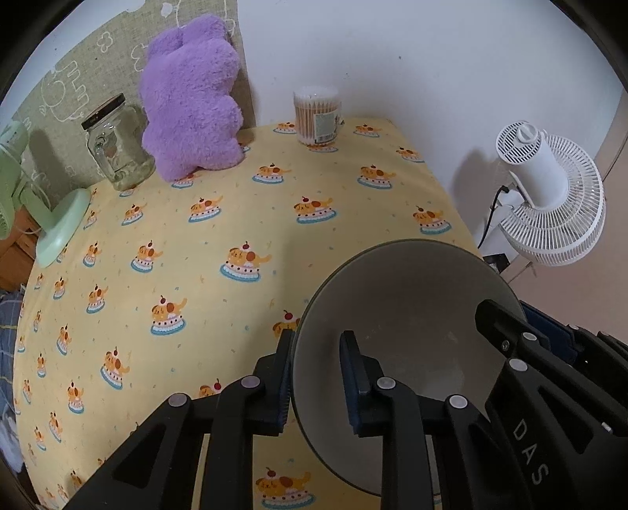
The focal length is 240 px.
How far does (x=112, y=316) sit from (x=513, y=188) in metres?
0.595

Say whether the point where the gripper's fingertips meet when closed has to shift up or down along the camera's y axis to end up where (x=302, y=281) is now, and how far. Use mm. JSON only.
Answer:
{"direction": "up", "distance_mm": 29}

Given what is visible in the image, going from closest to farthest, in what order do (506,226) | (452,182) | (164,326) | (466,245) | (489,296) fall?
(489,296) < (164,326) < (466,245) < (506,226) < (452,182)

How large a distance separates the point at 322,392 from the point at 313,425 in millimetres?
22

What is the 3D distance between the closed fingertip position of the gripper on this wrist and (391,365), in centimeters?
5.1

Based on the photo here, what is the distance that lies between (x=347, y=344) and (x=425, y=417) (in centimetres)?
4.8

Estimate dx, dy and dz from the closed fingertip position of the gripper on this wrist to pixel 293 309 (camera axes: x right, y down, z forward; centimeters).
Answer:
(-1.7, -0.9, 4.5)

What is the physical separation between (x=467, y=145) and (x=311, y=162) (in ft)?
1.265

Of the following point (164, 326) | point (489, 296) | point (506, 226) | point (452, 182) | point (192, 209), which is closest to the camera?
point (489, 296)

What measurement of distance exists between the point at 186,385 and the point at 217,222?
0.152 m

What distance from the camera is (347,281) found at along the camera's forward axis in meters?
0.116

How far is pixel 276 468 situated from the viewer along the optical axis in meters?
0.120

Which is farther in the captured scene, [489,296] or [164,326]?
[164,326]

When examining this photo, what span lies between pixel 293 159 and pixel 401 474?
11.43 inches

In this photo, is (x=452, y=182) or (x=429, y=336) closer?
(x=429, y=336)

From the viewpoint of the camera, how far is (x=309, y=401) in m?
0.094

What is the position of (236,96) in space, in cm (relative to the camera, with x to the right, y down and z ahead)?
(-11.7, -25.9, 26.8)

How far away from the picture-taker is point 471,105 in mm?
302

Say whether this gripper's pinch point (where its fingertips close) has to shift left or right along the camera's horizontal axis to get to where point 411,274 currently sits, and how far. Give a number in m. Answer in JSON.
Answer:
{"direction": "right", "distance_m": 0.053}

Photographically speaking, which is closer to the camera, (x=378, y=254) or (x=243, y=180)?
(x=378, y=254)

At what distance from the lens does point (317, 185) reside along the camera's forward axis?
0.781ft

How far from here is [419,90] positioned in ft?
0.941

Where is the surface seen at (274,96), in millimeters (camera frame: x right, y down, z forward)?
(-62, -261, 281)

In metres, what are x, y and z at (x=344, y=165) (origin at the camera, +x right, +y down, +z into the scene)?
(0.032, -0.123, 0.253)

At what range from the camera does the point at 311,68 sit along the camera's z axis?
250mm

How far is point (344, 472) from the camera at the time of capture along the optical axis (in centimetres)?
7.3

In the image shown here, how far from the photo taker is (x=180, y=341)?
0.536 feet
